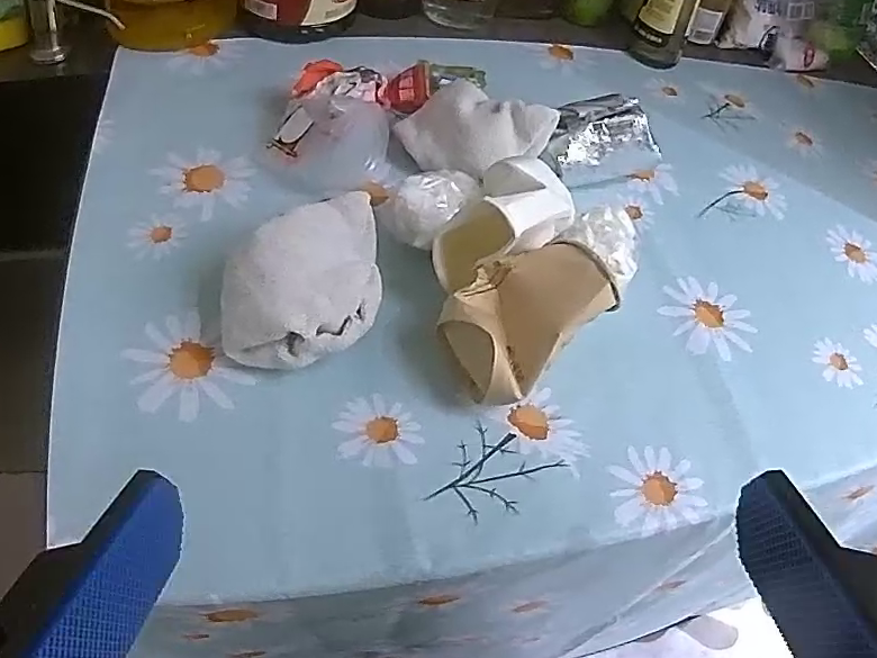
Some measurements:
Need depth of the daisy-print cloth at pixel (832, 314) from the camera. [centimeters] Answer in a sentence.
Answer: The distance from the camera to the daisy-print cloth at pixel (832, 314) is 44.5 centimeters.
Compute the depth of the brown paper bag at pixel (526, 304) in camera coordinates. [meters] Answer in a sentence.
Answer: The distance from the camera to the brown paper bag at pixel (526, 304) is 0.330 meters.
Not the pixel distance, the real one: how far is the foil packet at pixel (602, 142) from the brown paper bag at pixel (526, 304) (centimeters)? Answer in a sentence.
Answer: A string stretched from the foil packet at pixel (602, 142) to the brown paper bag at pixel (526, 304) would measure 15.6 centimeters.
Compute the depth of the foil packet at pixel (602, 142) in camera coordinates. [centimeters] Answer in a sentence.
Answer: From the viewpoint of this photo, the foil packet at pixel (602, 142) is 43.4 centimeters away.
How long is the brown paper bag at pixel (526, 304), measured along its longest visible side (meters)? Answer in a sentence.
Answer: Measured end to end, the brown paper bag at pixel (526, 304) is approximately 0.082 meters.
